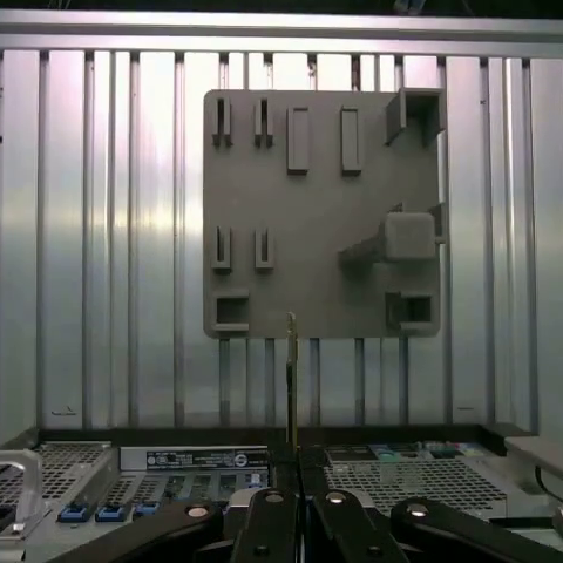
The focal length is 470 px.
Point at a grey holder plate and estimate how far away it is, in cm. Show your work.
Pixel: (326, 229)
Edge pixels: (324, 92), (324, 337)
Apparent size = 337 - 92 = 245 px
Actual size: about 21.6 cm
Depth = focal length * actual size / apparent size = 470 * 21.6 / 245 = 41.4 cm
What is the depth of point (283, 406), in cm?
40.6
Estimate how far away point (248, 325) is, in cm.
36.4
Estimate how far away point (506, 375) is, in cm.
41.5
